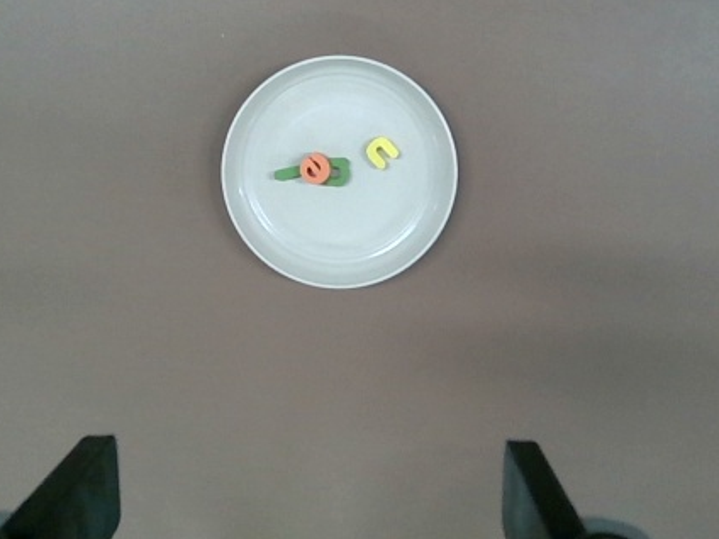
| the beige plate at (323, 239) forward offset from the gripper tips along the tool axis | 422 mm |
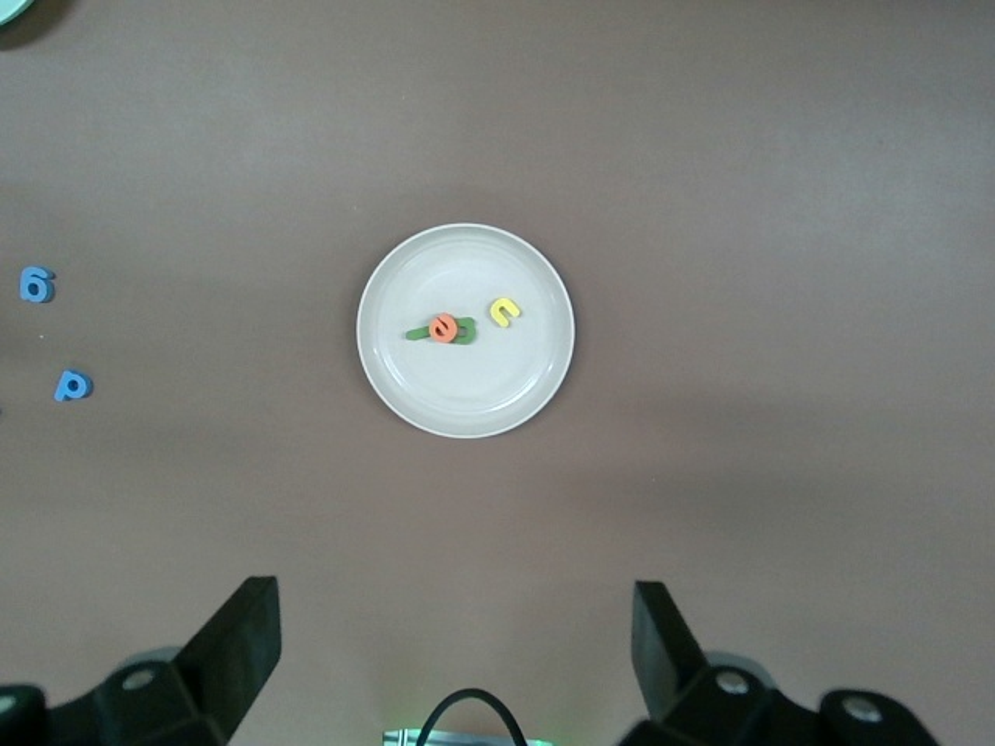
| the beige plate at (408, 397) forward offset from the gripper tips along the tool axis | 416 mm |
